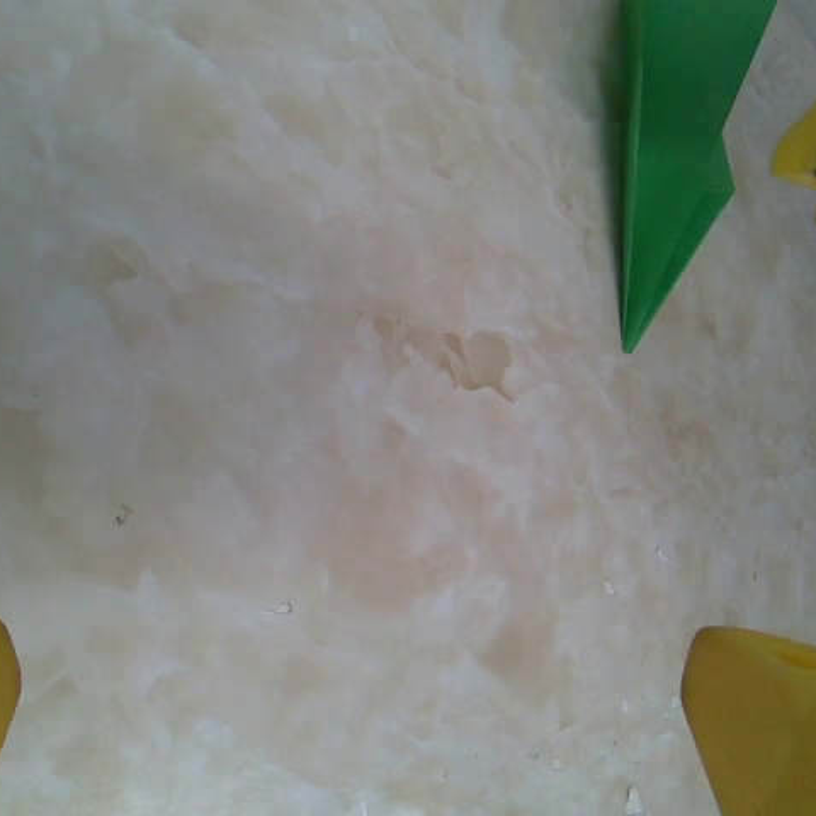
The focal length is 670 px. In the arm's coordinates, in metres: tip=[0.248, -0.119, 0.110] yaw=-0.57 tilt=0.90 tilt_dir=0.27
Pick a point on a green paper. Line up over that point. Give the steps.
Green paper: at (689, 50)
Spot straight below the gripper: (98, 599)
Offset right in the picture ≈ 0.270 m
Offset up in the picture ≈ 0.264 m
Picture right, in the arm's axes = (cos(yaw), sin(yaw)) = (cos(-0.57), sin(-0.57)) = (0.842, -0.540)
Picture up, in the arm's axes = (-sin(yaw), cos(yaw)) = (0.540, 0.842)
Move = offset right × picture right + offset up × picture up = 0.270 × (0.842, -0.540) + 0.264 × (0.540, 0.842) = (0.370, 0.076) m
Goal = tip + move = (0.248, -0.119) + (0.370, 0.076) = (0.618, -0.043) m
Length of the move = √(0.370² + 0.076²) = 0.378 m
Lined up before moving (within 0.02 m)? 0.378 ≥ 0.02, so no
